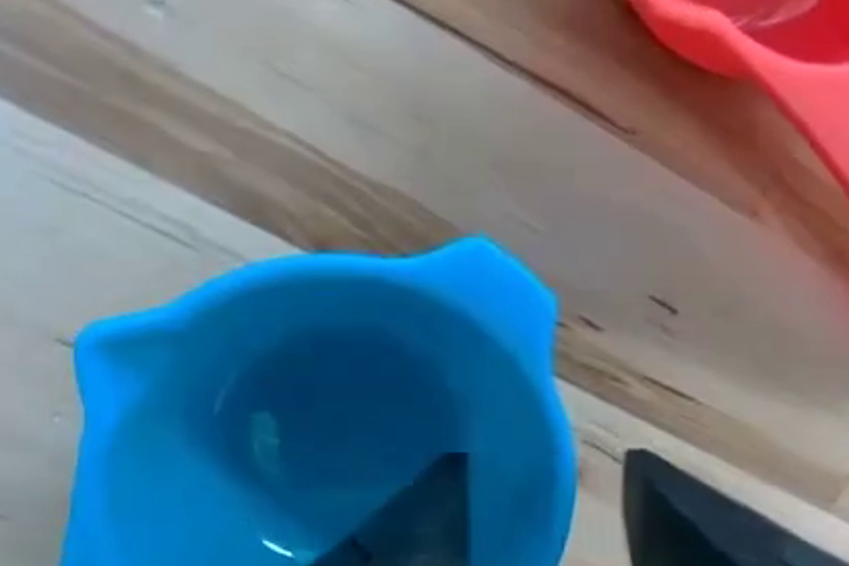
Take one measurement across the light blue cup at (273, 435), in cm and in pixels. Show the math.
True size ≈ 6.3 cm
Endpoints: (85, 417), (572, 465)
Size in the image = √((572 - 85)² + (465 - 417)²) = 489 px
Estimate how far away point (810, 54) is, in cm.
10.0
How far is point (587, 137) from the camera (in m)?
0.122
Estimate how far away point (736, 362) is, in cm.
13.5
